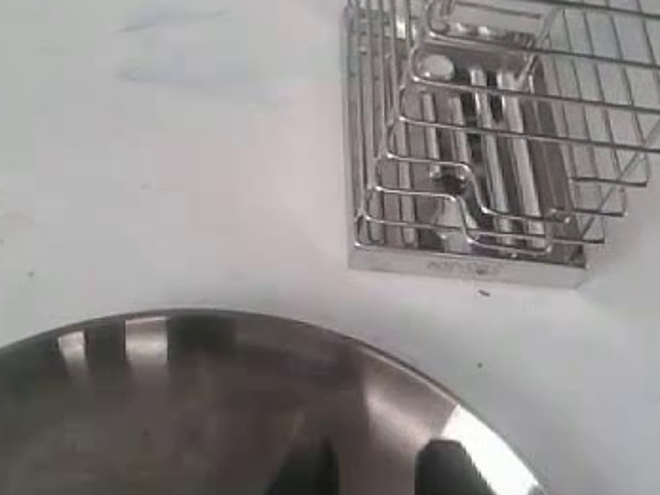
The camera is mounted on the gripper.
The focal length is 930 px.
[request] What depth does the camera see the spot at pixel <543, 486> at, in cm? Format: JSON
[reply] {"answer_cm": 32.1}
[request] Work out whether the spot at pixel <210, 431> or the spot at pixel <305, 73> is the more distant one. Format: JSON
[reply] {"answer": "spot at pixel <305, 73>"}
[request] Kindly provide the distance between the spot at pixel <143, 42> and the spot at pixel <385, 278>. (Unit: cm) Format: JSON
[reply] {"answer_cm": 17.0}
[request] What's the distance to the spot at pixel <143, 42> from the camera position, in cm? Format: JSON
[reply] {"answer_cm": 44.8}
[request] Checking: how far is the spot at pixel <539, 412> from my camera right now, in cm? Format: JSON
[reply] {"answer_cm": 34.8}
